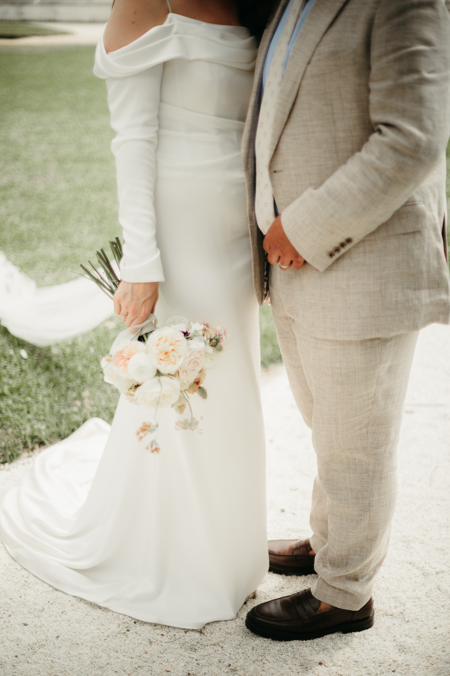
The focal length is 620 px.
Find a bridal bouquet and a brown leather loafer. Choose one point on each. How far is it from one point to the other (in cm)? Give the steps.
Bridal bouquet: at (158, 358), depth ≈ 124.8 cm
Brown leather loafer: at (305, 618), depth ≈ 151.9 cm
Difference across the image ≈ 72.3 cm
Depth difference = 151.9 - 124.8 = 27.1 cm
Straight-line distance = √(difference across the image² + depth difference²) = √(72.3² + 27.1²) = 77.2 cm
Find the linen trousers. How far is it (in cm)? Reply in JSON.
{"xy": [345, 441], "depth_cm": 137.0}
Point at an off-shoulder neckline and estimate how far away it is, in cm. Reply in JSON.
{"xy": [182, 18], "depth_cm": 131.5}
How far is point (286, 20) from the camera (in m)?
1.26
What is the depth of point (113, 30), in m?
1.31
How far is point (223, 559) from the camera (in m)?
1.57
